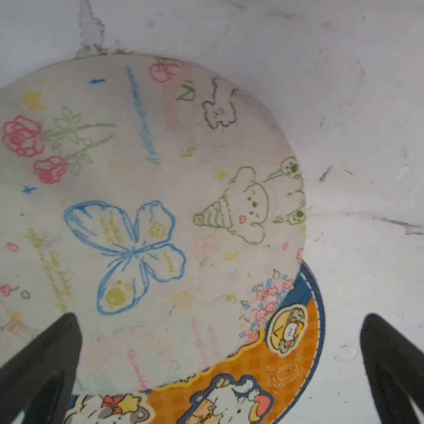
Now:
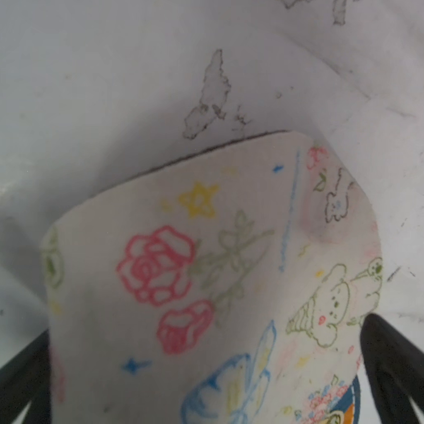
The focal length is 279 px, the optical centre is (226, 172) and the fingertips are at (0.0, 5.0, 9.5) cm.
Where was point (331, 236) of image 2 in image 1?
[223, 140]
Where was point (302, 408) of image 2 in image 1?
[248, 299]
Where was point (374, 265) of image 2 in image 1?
[288, 165]
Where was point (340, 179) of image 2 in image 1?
[216, 89]
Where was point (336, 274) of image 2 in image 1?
[245, 176]
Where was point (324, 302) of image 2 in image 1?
[239, 202]
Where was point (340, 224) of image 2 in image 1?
[231, 129]
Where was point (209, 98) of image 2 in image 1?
[88, 39]
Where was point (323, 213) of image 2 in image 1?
[203, 120]
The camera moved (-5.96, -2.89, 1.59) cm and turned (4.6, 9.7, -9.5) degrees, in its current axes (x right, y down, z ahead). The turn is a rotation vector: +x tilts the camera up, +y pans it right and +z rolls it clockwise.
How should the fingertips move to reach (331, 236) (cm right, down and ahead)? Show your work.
Match in image 1: (223, 140)
Lens distortion: small
With the camera's turn undone = (223, 140) rotated by (-4.6, -9.7, 9.5) degrees = (179, 158)
Parallax in x = 179 - 331 = -152 px
Pixels from centre = 179 - 226 = -47 px
Depth = (focal length * move right - pixels from centre * move ahead) / parallax = (279 * (-5.96) - (-47) * 1.59) / (-152) = (-1662.84 - (-74.73)) / (-152) = -1588.11 / (-152) = 10.4 cm
Right of the camera = (x - centre x) * depth / focal length = (331 - 226) * 10.4 / 279 = 3.9 cm
Down from the camera = (y - centre y) * depth / focal length = (236 - 172) * 10.4 / 279 = 2.4 cm
From the fingertips = (right, down, depth) - fingertips = (3.9, 2.4, 10.4) - (0.0, 5.0, 9.5) = (3.9, -2.6, 0.9) cm
Would closing now pinch that exact spot? no
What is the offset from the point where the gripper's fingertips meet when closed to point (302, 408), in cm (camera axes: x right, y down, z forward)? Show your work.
Match in image 1: (248, 299)
Lens distortion: small
With the camera's turn undone = (248, 299) rotated by (-4.6, -9.7, 9.5) degrees = (176, 326)
Parallax in x = 176 - 302 = -126 px
Pixels from centre = 176 - 226 = -50 px
Depth = (focal length * move right - pixels from centre * move ahead) / parallax = (279 * (-5.96) - (-50) * 1.59) / (-126) = (-1662.84 - (-79.5)) / (-126) = -1583.34 / (-126) = 12.6 cm
Right of the camera ~ 3.4 cm
Down from the camera ~ 10.0 cm
From the fingertips = (right, down, depth) - fingertips = (3.4, 10.0, 12.6) - (0.0, 5.0, 9.5) = (3.4, 5.0, 3.1) cm
Would closing now pinch that exact spot? no
